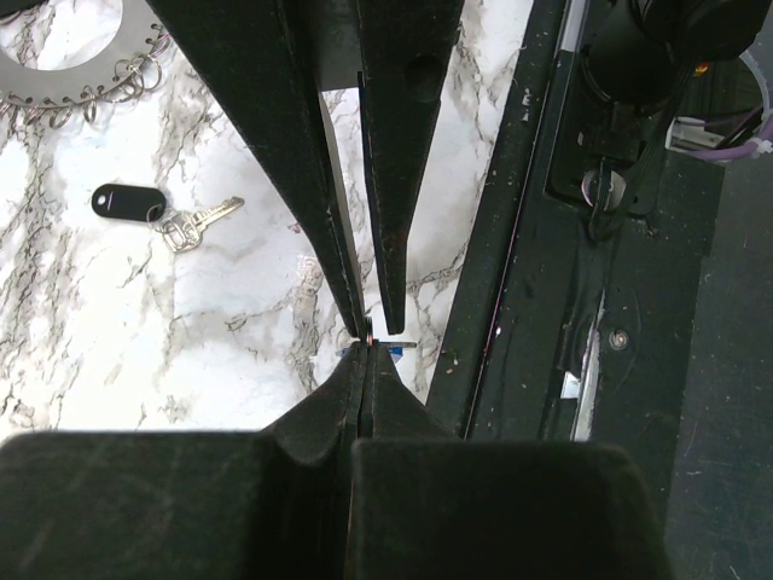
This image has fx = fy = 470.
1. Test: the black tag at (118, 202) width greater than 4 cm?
No.
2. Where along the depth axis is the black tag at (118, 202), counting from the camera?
29.2 cm.
